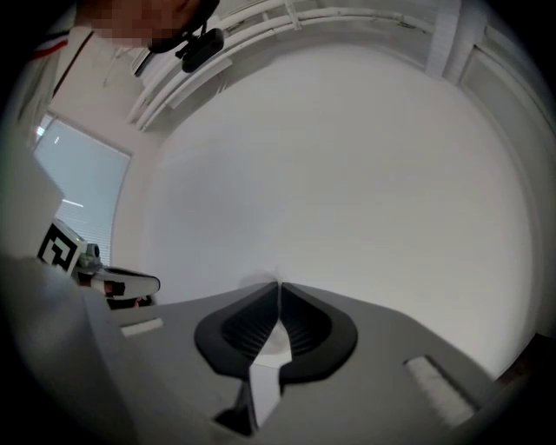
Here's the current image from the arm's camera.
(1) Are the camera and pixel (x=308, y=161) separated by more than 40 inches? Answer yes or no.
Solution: No
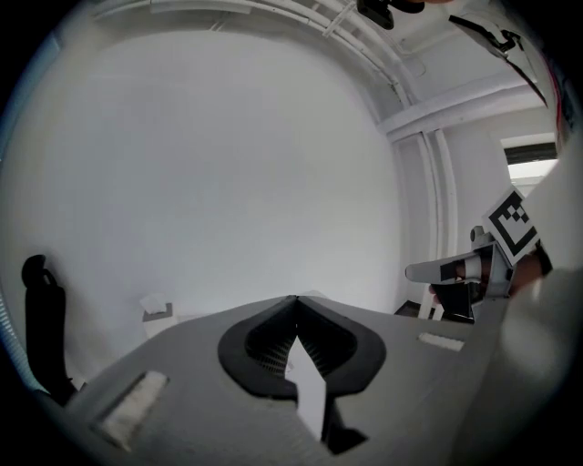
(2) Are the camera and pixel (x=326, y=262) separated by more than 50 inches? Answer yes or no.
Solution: No
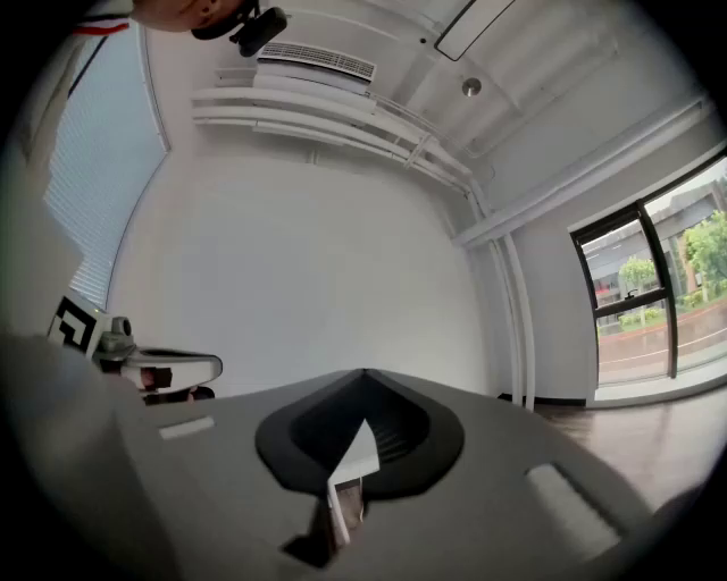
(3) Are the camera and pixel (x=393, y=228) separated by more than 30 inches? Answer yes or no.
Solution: Yes
